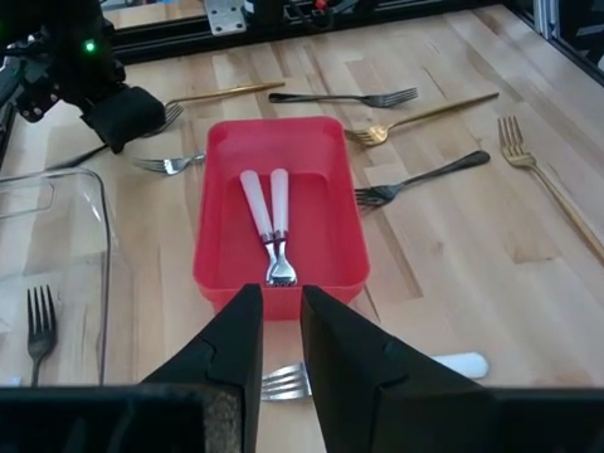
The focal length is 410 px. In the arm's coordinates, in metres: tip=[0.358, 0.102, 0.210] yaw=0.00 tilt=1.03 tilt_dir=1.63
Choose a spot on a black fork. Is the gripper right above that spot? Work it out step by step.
Black fork: at (40, 324)
Where the gripper would land: below the picture
Gap right in the picture ≈ -0.209 m
Gap up in the picture ≈ 0.100 m
Picture right, in the arm's axes = (cos(yaw), sin(yaw)) = (cos(0.00), sin(0.00)) = (1.000, 0.000)
Picture up, in the arm's axes = (-sin(yaw), cos(yaw)) = (0.000, 1.000)
Move = gap right × picture right + gap up × picture up = -0.209 × (1.000, 0.000) + 0.100 × (0.000, 1.000) = (-0.209, 0.100) m
Goal = tip + move = (0.358, 0.102) + (-0.209, 0.100) = (0.149, 0.202) m
Distance to move = √((-0.209)² + 0.100²) = 0.232 m
Lined up (within 0.02 m)? 0.232 ≥ 0.02, so no
